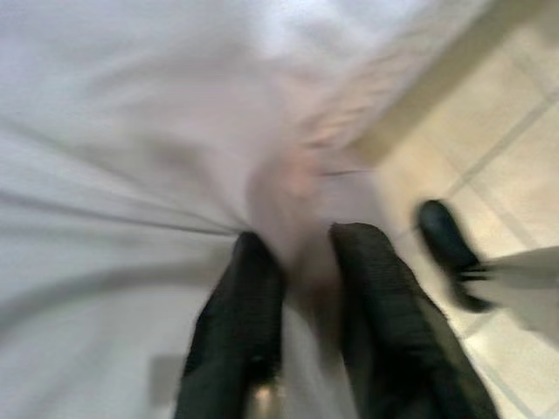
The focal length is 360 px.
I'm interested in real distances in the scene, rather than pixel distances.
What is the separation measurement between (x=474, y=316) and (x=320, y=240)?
1.991 ft

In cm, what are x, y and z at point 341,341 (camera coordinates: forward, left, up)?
(7.6, -1.3, -2.9)

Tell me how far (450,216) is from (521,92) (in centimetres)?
23.5

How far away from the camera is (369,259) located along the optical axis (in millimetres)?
70

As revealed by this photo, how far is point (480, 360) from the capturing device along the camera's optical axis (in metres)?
0.58

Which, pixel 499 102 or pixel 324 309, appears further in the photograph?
pixel 499 102

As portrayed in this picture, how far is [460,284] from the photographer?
57.5 centimetres

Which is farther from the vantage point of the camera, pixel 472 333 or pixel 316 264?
pixel 472 333

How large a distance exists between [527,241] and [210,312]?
657 millimetres

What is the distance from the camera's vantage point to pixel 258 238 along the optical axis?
8.0 cm

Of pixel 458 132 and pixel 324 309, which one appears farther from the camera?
pixel 458 132

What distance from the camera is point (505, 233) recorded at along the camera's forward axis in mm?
576

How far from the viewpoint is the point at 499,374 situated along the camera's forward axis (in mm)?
579

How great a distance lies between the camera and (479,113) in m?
0.57

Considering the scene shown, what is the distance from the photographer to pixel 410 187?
575 millimetres

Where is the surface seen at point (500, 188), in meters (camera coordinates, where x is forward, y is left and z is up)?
(0.576, -0.359, 0.033)

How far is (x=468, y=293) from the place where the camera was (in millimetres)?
575

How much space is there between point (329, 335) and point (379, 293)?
0.02 m

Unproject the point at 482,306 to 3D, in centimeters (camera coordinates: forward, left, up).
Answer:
(57.5, -32.8, -16.0)

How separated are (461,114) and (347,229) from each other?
58.6 cm

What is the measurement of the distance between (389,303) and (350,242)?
0.057ft
